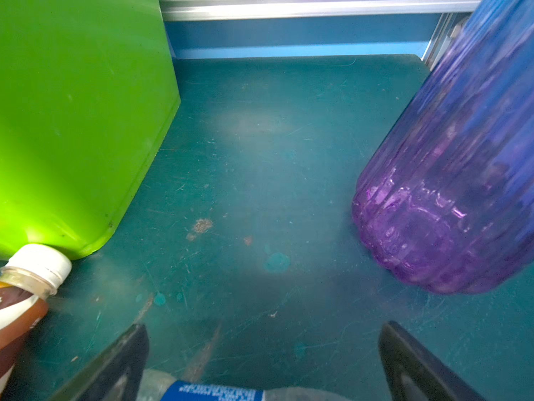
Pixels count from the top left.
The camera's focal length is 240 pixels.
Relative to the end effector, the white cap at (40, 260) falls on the left.
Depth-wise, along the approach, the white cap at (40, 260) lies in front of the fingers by 0.061 metres.
